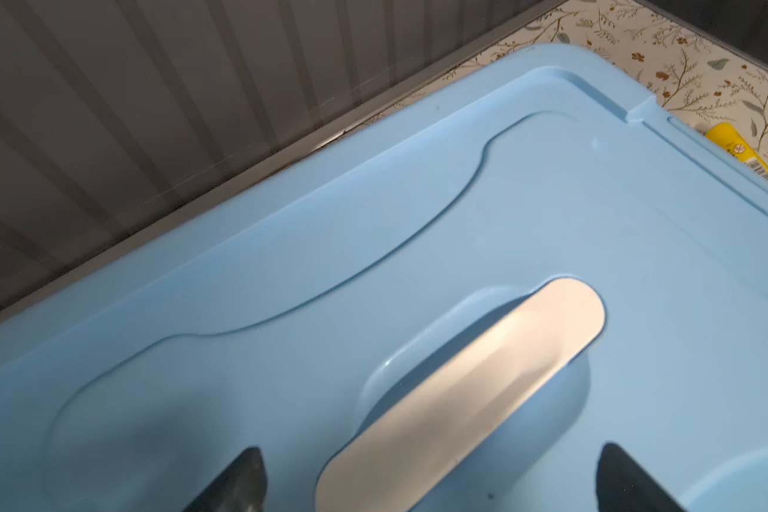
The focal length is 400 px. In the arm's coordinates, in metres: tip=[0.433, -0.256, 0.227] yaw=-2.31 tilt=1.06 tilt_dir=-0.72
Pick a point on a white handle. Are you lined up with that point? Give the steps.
White handle: pixel (426, 434)
Where the gripper would land if lowered vertically: (429, 483)
Gap right in the picture ≈ -0.001 m
Gap up in the picture ≈ 0.013 m
Picture right, in the arm's axes = (cos(yaw), sin(yaw)) = (cos(-2.31), sin(-2.31)) = (-0.674, -0.739)
Picture up, in the arm's axes = (-sin(yaw), cos(yaw)) = (0.739, -0.674)
Move = gap right × picture right + gap up × picture up = -0.001 × (-0.674, -0.739) + 0.013 × (0.739, -0.674) = (0.010, -0.008) m
Goal = tip + move = (0.433, -0.256) + (0.010, -0.008) = (0.443, -0.264) m
Length of the move = √(0.010² + (-0.008)²) = 0.013 m
Lined up (within 0.02 m)? 0.013 < 0.02, so yes
